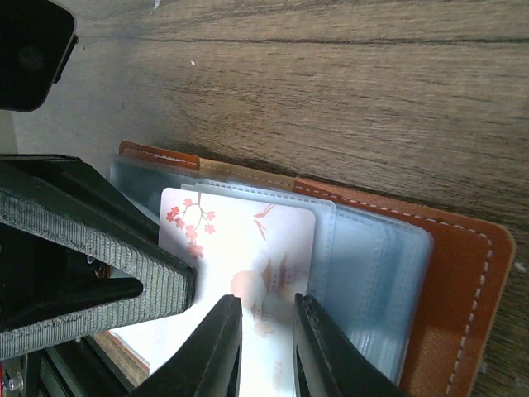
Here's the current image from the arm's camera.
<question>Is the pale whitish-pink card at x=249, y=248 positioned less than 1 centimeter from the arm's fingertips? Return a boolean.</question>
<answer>false</answer>
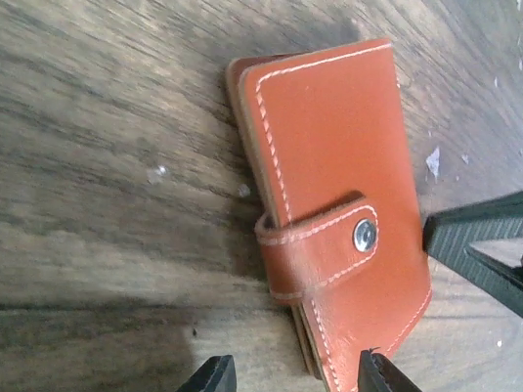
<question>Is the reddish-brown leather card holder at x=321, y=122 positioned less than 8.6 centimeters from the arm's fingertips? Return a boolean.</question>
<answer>true</answer>
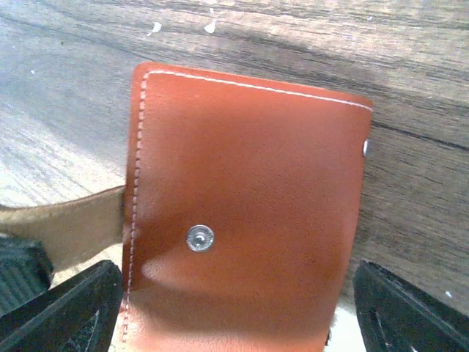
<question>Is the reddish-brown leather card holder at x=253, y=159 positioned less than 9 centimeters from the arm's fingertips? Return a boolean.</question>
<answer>true</answer>
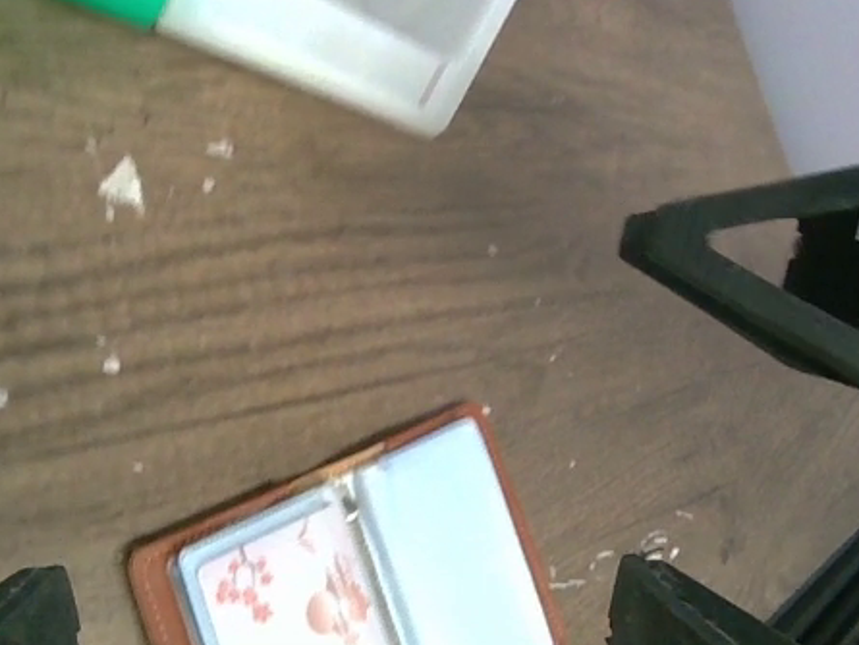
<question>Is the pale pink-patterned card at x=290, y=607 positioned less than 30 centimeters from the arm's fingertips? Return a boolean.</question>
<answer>true</answer>
